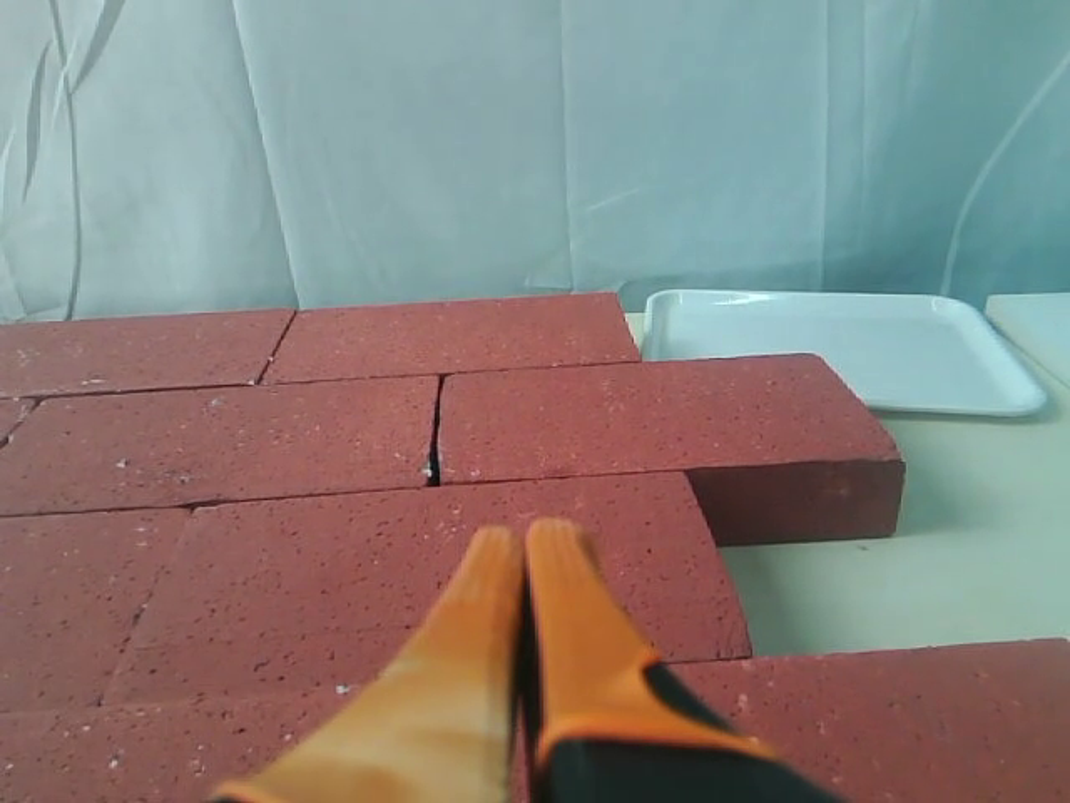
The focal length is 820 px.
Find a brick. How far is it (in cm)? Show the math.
Pixel: (786, 459)
Edge pixels: (442, 467), (893, 442)
Size in the image = sqrt((893 - 442)**2 + (467 - 442)**2) = 452 px
Real size ~ 23.2 cm
Distance = focal length * real size / size in the image = 820 * 23.2 / 452 = 42.1 cm
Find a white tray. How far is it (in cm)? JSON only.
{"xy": [908, 352], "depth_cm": 62.3}
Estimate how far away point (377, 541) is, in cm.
36.8
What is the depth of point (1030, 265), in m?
0.731
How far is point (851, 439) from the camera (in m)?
0.431
